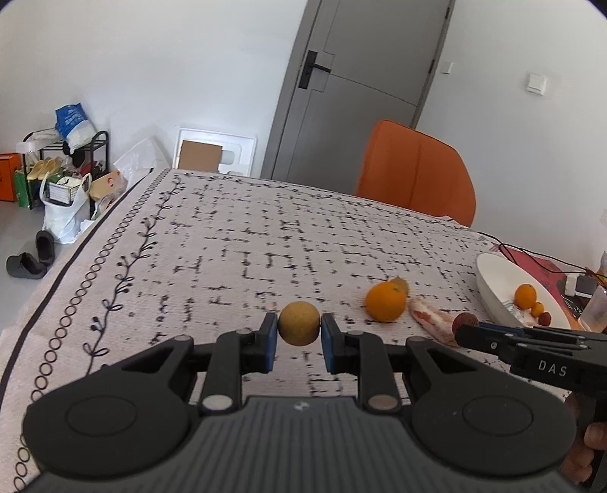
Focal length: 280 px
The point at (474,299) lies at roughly 33.5 centimeters from the camera.
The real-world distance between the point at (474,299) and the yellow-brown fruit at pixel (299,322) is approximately 31.3 centimeters.
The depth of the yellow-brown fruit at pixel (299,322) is 13.7 centimeters.
